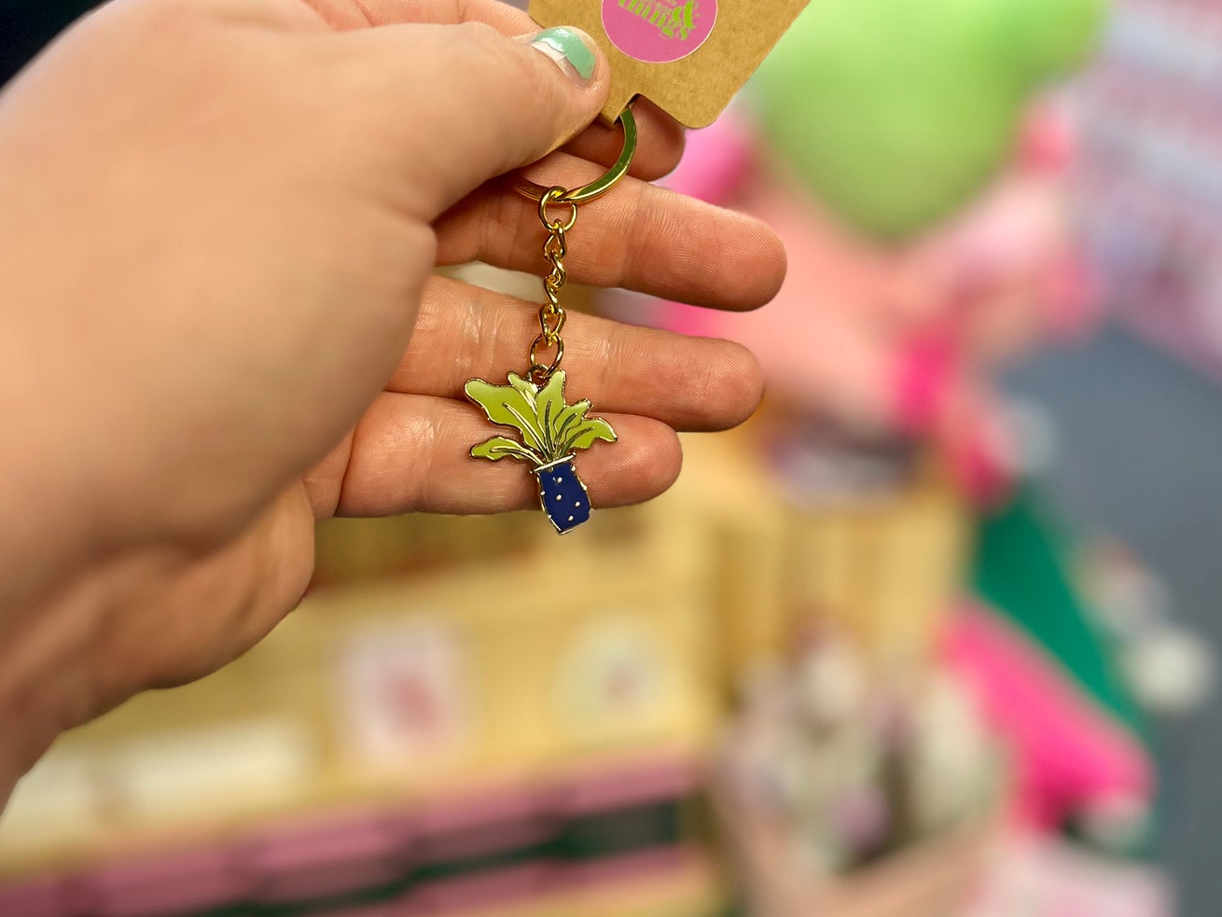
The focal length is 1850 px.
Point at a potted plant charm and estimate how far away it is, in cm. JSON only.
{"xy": [542, 438], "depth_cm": 32.0}
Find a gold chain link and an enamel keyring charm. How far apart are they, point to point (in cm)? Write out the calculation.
Gold chain link: pixel (551, 285), depth ≈ 32.5 cm
Enamel keyring charm: pixel (545, 375), depth ≈ 32.5 cm
Difference in the image plane ≈ 1.6 cm
Depth difference = 32.5 − 32.5 = 0.0 cm
Distance = √(difference in the image plane² + depth difference²) = √(1.6² + 0.0²) = 1.6 cm
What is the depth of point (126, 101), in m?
0.277
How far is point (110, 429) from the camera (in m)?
0.266
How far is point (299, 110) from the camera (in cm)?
27.7
